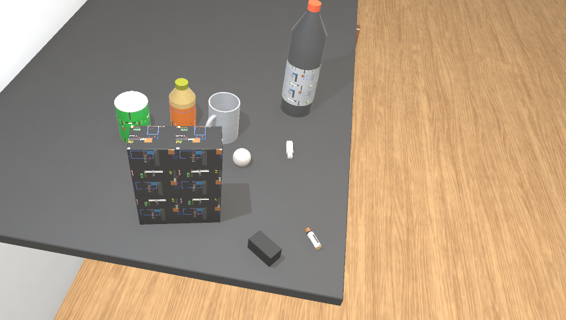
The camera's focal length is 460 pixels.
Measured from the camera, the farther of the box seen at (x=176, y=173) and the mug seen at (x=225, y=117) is the mug.
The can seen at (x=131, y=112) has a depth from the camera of 1031 millimetres.
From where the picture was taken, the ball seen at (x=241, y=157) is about 1070 millimetres away.
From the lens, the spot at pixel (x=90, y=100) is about 1197 millimetres away.
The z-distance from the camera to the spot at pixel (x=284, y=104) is 1238 millimetres.
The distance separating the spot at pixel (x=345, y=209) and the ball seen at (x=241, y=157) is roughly 267 millimetres.
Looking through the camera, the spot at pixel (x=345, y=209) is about 1048 millimetres away.
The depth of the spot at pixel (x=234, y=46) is 1451 millimetres.
